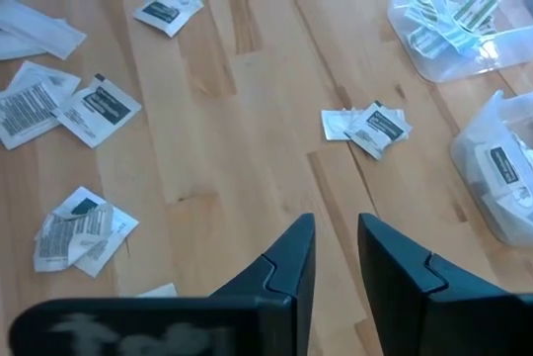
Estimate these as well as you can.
How wide is the white packet at (96, 112), so I know how far to open the claw (m)? Reply in plain English. -> I'd say 0.055 m.
